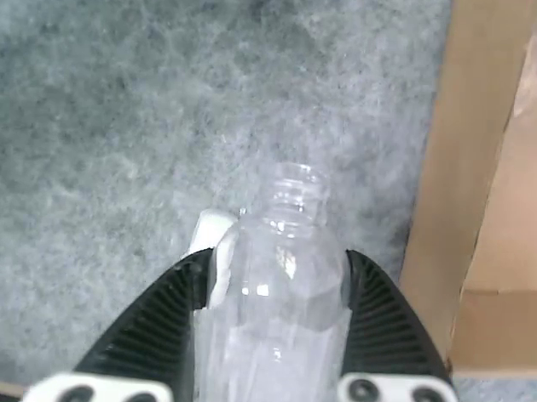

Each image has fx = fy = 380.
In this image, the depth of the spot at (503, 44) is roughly 114 mm.
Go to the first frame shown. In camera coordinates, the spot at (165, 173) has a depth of 169 mm.
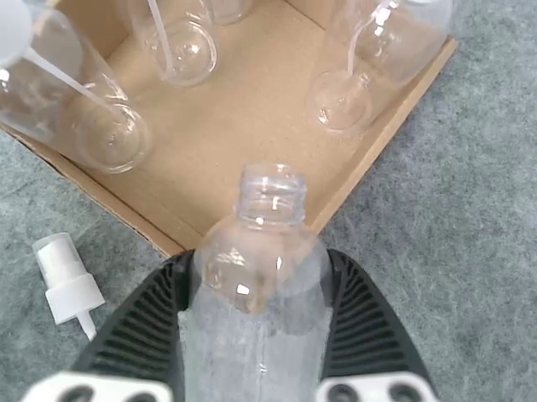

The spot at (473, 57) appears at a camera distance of 237 mm.
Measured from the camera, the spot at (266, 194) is 123 mm away.
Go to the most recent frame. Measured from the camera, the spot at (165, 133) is 220 mm away.
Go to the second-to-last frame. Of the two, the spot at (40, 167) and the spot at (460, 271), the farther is the spot at (40, 167).
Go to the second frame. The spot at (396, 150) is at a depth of 226 mm.
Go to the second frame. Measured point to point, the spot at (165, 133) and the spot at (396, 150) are 135 mm apart.
